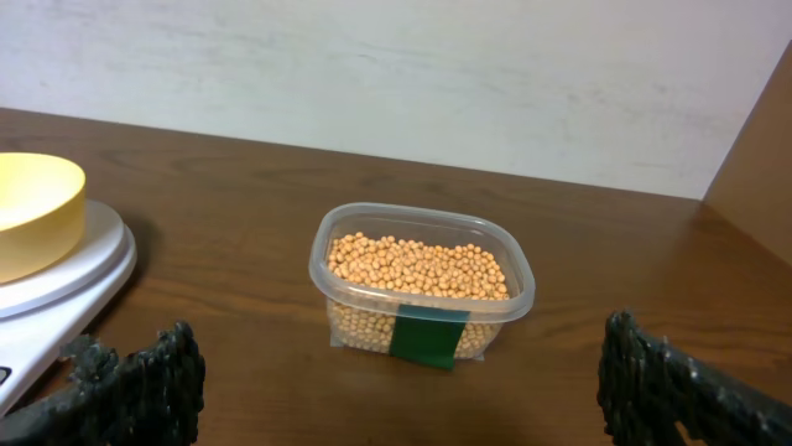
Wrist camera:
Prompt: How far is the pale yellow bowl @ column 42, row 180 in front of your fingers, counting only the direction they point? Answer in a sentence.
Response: In the pointing direction, the distance still to close between the jaws and the pale yellow bowl @ column 42, row 180 is 21.6 centimeters.

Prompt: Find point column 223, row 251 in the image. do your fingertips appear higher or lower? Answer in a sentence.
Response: The fingertips are lower in the image.

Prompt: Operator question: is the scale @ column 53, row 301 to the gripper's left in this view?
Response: Yes

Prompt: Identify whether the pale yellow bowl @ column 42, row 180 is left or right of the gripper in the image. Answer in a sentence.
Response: To reach the pale yellow bowl @ column 42, row 180, the hand has to go left.

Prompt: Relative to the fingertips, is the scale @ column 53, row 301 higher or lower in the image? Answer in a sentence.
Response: In the image, the scale @ column 53, row 301 appears higher than the fingertips.

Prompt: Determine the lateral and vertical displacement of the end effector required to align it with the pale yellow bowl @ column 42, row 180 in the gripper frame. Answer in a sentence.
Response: Aligning the claw with the pale yellow bowl @ column 42, row 180 in the end effector's frame takes 26.9 centimeters left and 2.7 centimeters down.

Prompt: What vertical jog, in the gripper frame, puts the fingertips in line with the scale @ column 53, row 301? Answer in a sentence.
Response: The TCP, moving up or down in the gripper's frame to center on the scale @ column 53, row 301, needs to go 8.7 centimeters down.

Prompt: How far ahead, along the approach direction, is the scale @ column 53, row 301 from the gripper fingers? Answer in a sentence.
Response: The gripper's remaining advance to be level with the scale @ column 53, row 301 is 14.5 centimeters.

